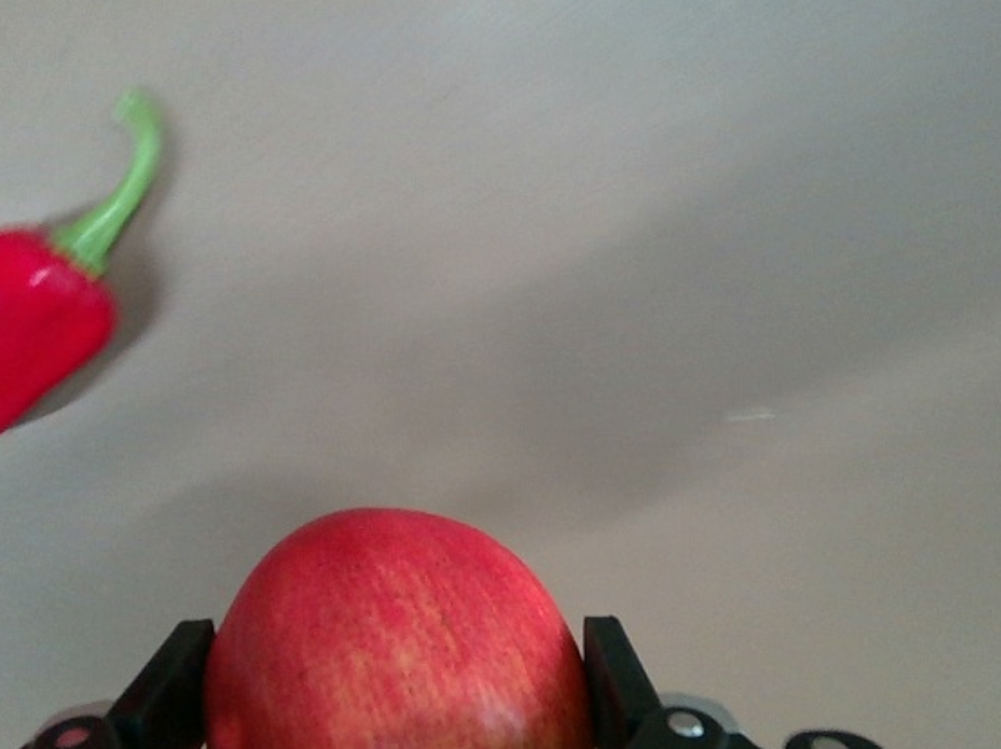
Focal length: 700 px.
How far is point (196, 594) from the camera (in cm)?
24.9
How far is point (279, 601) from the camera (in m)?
0.130
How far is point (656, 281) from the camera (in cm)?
23.2
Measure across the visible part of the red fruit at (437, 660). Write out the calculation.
Actual size: about 7.1 cm
Opposite edges: (209, 660), (580, 660)
Apparent size = 580 - 209 = 371 px
